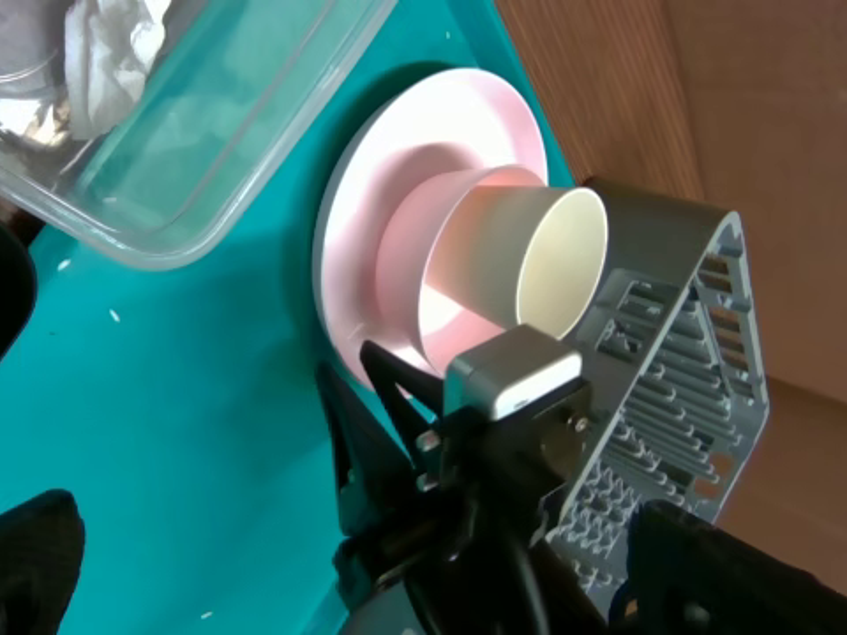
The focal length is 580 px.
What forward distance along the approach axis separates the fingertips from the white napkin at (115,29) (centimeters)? 11.6 cm
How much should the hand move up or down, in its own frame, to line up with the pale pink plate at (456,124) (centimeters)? up: 3.0 cm
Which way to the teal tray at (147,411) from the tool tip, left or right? left
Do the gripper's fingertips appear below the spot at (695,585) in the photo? no
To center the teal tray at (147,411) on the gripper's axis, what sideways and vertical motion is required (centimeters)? left: 9.5 cm / down: 8.0 cm
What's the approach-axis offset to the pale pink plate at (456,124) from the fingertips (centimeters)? 25.1 cm
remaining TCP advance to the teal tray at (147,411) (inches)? 5.6 in
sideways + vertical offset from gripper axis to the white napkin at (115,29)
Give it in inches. left: 2.8 in / up: 2.9 in
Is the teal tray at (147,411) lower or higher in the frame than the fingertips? higher
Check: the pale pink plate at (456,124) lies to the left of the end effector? no
